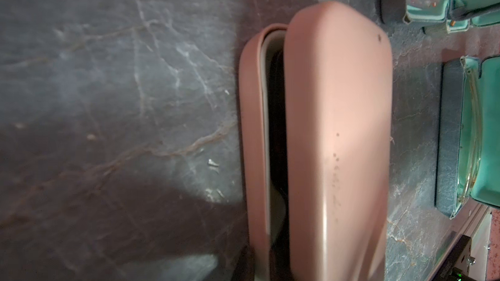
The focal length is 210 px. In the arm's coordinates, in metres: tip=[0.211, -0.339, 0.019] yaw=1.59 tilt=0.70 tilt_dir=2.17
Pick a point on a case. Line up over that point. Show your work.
Case: pixel (499, 120)
Spot straight below the gripper: (262, 254)
Gap right in the image ≈ 0.303 m
Gap up in the image ≈ 0.052 m
Image right, in the arm's axes = (cos(yaw), sin(yaw)) = (cos(1.59), sin(1.59)) = (-0.019, 1.000)
Image up, in the arm's axes = (-sin(yaw), cos(yaw)) = (-1.000, -0.019)
Move = gap right · image right + gap up · image up = 0.303 · (-0.019, 1.000) + 0.052 · (-1.000, -0.019) = (-0.058, 0.302) m
New position = tip + move = (0.211, -0.339) + (-0.058, 0.302) = (0.153, -0.037) m
Distance to move = √((-0.058)² + 0.302²) = 0.308 m
Lined up before moving (within 0.02 m)? 0.308 ≥ 0.02, so no
